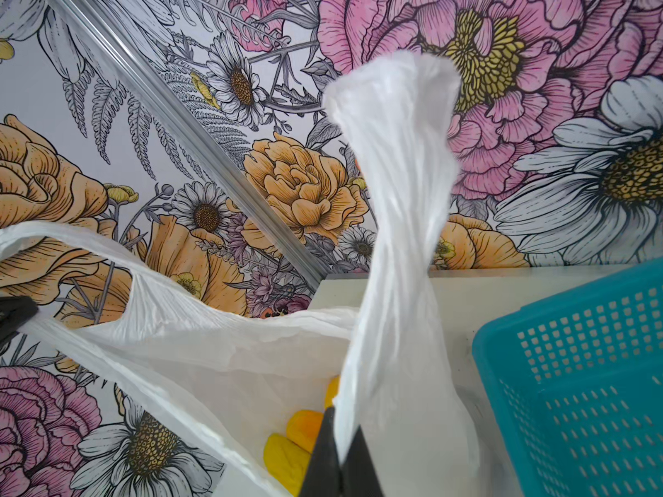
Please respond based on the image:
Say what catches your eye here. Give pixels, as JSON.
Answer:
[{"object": "fruit", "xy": [289, 452]}]

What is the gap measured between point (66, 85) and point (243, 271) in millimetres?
402

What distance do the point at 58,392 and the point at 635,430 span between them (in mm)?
724

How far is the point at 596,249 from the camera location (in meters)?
0.38

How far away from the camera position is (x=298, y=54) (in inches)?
15.17

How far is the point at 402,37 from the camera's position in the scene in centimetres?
31.7

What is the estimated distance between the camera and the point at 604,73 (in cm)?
26.1

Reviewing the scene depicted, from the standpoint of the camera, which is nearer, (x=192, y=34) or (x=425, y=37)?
(x=425, y=37)

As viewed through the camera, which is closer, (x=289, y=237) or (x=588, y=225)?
(x=588, y=225)

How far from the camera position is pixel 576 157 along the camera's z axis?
31.6cm

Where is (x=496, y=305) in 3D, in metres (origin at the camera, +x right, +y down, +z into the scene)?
(0.258, 0.084, 0.423)

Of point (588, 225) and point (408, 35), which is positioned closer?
point (408, 35)

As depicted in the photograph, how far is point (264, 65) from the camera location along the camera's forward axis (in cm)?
42.0

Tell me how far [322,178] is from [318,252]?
0.779 ft

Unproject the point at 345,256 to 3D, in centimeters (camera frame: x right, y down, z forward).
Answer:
(3.7, 2.1, 68.3)

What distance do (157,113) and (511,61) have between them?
568 mm

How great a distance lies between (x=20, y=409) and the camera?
0.39 metres

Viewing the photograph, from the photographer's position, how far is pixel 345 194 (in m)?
0.53
